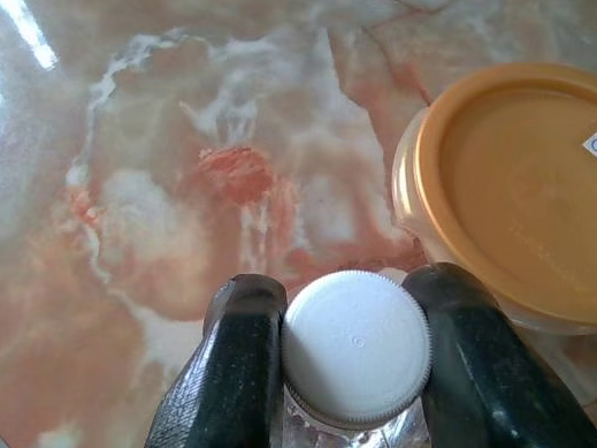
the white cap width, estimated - 2.5 cm
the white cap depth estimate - 7.8 cm
